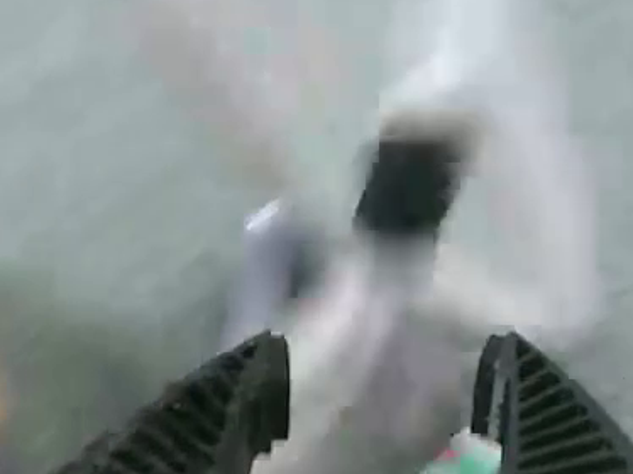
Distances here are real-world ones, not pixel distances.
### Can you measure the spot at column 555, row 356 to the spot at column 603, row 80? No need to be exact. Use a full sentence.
distance from the spot at column 555, row 356 to the spot at column 603, row 80 is roughly 0.14 m

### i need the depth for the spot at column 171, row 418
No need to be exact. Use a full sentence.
The estimated depth of the spot at column 171, row 418 from the camera is 0.11 m.

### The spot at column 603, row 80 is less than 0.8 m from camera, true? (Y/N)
Y.

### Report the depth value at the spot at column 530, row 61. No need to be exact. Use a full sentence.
Seen from the camera, the spot at column 530, row 61 lies at a depth of 0.36 m.

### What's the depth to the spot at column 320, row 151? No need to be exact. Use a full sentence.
In this image, the depth of the spot at column 320, row 151 is roughly 0.33 m.

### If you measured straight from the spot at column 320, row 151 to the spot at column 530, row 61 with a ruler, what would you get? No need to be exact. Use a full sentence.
Between the spot at column 320, row 151 and the spot at column 530, row 61, the distance is 0.11 m.

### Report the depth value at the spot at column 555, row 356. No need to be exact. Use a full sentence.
The estimated depth of the spot at column 555, row 356 from the camera is 0.31 m.

